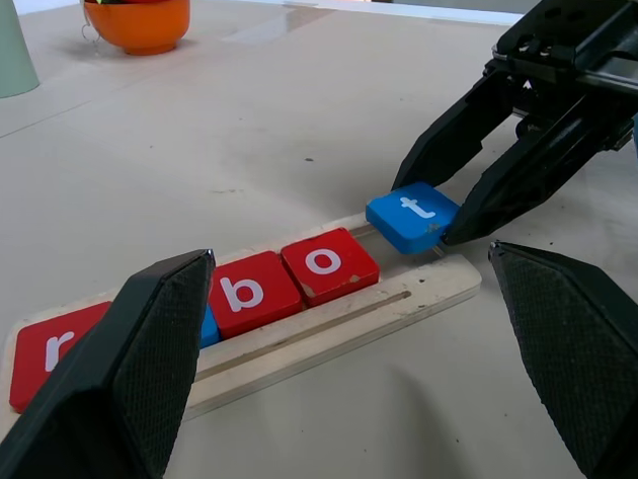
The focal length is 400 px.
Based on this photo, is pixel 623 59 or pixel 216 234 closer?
pixel 623 59

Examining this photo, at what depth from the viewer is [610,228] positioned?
19.7 centimetres

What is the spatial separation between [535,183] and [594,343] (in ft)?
0.330

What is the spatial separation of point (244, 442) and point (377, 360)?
0.171 ft

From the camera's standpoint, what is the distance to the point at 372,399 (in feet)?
0.426

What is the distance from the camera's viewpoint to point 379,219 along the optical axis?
0.553ft

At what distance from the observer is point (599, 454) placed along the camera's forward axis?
0.065 m

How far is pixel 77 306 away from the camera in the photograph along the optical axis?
0.515 feet

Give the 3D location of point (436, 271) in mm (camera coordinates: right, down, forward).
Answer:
(50, 14, 169)

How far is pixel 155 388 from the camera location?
0.069 meters

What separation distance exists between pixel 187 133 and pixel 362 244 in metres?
0.161

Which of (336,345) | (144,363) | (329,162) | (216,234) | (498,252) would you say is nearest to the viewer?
(144,363)

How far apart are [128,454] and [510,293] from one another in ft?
0.275

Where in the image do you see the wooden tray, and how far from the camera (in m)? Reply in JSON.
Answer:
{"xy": [398, 304], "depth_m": 0.155}

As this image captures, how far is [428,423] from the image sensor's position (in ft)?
0.402

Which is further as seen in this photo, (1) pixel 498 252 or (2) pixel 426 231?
(2) pixel 426 231

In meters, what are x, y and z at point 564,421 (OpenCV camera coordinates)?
(0.046, 0.034, 0.074)

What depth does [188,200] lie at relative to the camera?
214mm
